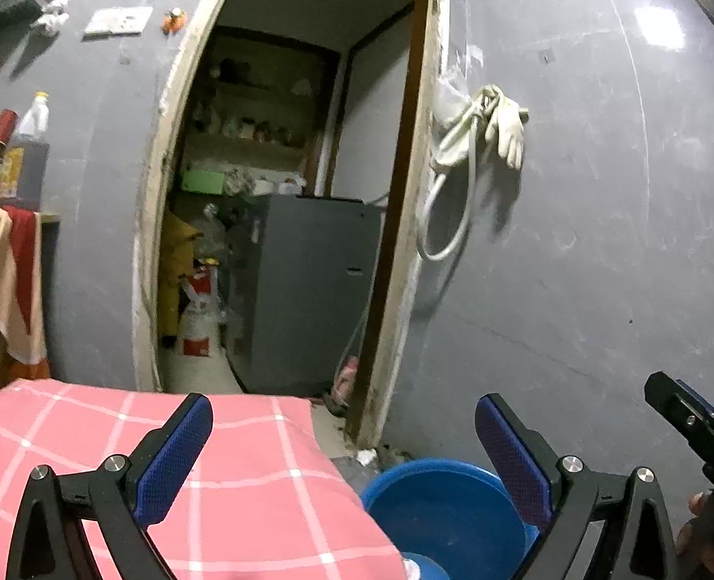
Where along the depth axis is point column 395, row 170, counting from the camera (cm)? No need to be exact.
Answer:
Somewhere near 97cm.
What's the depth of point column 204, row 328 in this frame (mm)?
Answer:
1504mm from the camera.
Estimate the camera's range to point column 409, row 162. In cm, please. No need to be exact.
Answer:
Estimated at 90cm.
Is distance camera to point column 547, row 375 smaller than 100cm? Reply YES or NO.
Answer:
YES
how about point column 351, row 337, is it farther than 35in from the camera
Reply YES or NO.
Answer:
YES
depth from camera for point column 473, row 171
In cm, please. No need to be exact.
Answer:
76cm or so.
